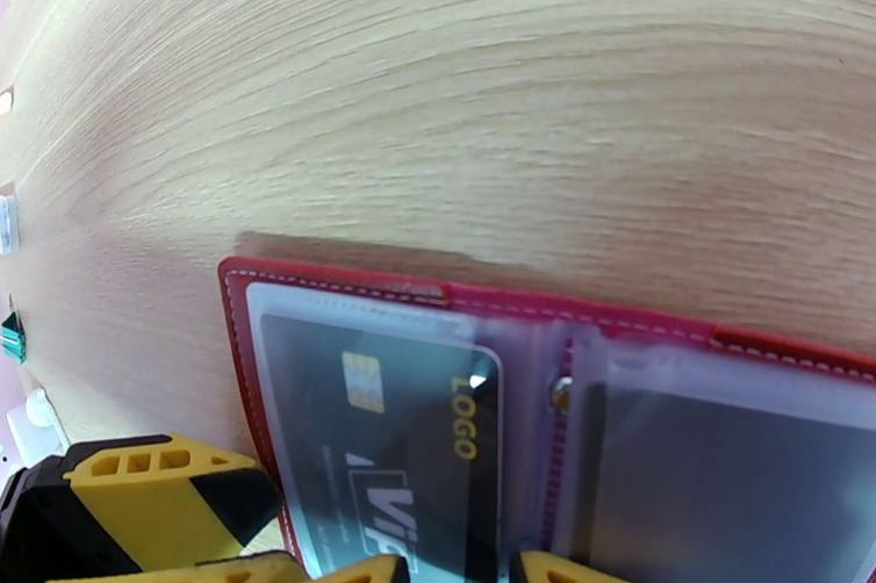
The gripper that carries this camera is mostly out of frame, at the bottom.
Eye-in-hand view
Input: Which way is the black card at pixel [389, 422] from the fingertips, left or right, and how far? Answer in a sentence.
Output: The lateral shift required before the jaws line up with the black card at pixel [389, 422] is 14 mm to the left.
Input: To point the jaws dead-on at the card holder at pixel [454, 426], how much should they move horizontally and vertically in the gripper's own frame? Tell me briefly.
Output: You'd move 2 mm to the left and 30 mm up.
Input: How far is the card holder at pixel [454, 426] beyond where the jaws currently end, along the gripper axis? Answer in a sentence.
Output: In the gripper's forward direction, the gap from the tips to the card holder at pixel [454, 426] measures 11 mm.
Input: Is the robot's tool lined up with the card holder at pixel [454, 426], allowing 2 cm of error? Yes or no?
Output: no
